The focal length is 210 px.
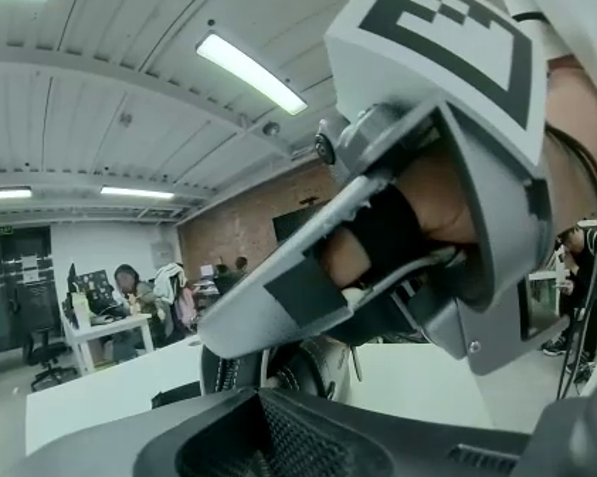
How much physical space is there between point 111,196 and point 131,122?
6.516 ft

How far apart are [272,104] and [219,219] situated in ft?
8.583

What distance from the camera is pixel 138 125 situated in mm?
2005

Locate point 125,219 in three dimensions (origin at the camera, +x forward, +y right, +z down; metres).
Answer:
(3.649, -3.538, -0.567)

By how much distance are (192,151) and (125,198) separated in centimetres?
179.0

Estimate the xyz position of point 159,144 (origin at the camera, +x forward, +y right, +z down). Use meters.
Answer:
(2.469, -1.764, -1.353)

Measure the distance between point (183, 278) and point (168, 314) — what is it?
417 millimetres

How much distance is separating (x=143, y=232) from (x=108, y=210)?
91.1 cm

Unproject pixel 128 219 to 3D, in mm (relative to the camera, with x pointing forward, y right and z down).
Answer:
(3689, -3494, -564)

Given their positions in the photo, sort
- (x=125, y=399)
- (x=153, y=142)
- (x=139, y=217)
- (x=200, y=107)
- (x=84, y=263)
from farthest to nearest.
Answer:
(x=139, y=217) > (x=84, y=263) > (x=153, y=142) > (x=200, y=107) > (x=125, y=399)

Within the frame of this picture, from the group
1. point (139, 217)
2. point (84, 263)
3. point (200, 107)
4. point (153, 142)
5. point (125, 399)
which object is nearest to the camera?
point (125, 399)

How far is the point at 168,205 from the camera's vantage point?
4020mm

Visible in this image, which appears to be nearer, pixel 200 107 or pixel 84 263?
pixel 200 107

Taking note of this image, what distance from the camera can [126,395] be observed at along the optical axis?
265 millimetres

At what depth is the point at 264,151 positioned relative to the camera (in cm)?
344.6

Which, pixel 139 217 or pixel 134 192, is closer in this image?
pixel 134 192

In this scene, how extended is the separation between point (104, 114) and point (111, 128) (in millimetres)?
249

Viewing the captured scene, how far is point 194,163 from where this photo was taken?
322.8 centimetres

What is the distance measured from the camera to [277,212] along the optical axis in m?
3.664

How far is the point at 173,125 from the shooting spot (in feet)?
7.417

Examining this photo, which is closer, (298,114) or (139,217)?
(298,114)

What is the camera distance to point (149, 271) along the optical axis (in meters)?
3.917

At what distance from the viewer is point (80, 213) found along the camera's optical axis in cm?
287.2
